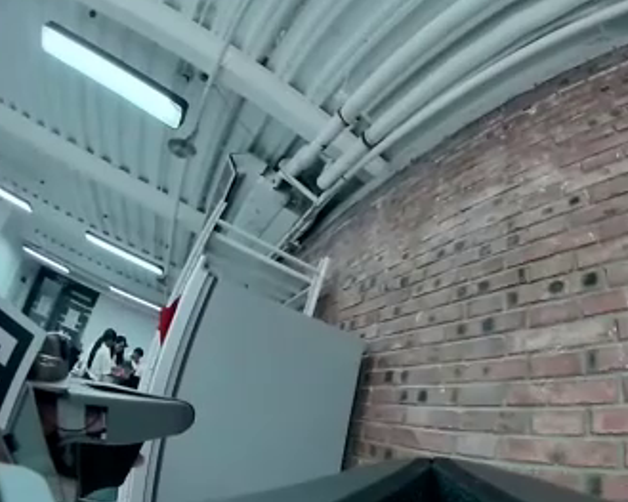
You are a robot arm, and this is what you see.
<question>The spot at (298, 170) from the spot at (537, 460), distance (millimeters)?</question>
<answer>1893 millimetres</answer>
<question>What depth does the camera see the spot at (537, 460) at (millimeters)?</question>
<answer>311 millimetres</answer>
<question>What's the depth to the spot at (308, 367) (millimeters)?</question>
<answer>797 millimetres</answer>
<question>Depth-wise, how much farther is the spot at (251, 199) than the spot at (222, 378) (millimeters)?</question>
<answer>1654 millimetres</answer>
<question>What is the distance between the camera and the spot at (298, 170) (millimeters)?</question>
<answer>1919 millimetres</answer>
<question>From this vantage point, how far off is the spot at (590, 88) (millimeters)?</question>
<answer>631 millimetres</answer>
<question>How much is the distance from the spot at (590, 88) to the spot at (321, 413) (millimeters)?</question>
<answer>1363 millimetres</answer>
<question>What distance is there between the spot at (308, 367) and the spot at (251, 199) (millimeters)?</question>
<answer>1763 millimetres</answer>
